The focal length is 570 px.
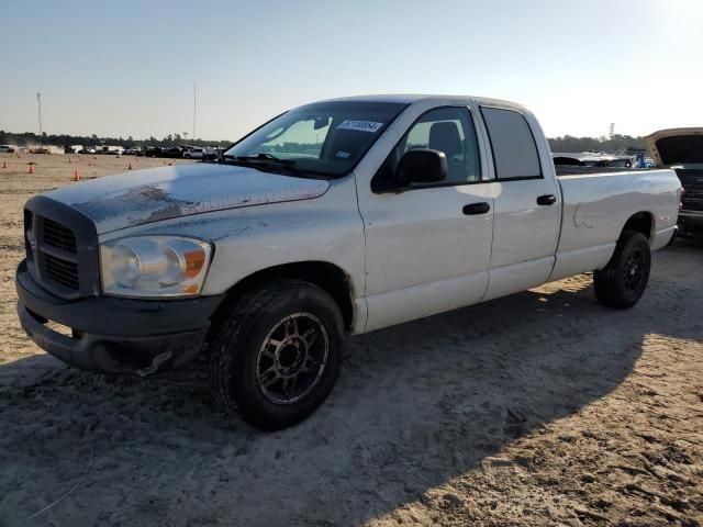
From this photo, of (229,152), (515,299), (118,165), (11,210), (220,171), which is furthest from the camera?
(118,165)

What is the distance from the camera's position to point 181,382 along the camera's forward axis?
382 centimetres

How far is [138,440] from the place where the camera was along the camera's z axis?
3.13m

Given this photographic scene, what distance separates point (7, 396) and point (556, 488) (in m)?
3.23

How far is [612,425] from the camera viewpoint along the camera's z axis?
11.3 feet

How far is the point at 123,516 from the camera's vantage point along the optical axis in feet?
8.24

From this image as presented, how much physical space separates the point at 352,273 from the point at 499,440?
1.28m

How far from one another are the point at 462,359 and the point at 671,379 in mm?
1520

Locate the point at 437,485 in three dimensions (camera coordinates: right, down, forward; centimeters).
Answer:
(43, 110, 281)

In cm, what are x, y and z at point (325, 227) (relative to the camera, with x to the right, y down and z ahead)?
(-15, -20, 326)

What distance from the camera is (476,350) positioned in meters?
4.65

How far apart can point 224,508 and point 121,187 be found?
6.02 feet

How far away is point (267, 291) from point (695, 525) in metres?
2.32

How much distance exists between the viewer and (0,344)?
170 inches

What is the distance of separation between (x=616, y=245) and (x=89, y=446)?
5026 millimetres

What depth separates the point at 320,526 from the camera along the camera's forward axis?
2500 mm

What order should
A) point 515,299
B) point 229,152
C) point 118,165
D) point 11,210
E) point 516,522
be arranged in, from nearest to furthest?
1. point 516,522
2. point 229,152
3. point 515,299
4. point 11,210
5. point 118,165

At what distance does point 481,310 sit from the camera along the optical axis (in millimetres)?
5742

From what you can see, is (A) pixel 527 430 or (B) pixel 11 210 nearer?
(A) pixel 527 430

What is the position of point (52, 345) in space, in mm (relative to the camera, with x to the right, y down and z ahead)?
(-1555, 425, 2955)

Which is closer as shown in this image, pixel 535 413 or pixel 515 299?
pixel 535 413

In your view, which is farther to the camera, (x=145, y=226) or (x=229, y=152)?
(x=229, y=152)

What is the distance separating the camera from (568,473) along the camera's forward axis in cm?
294
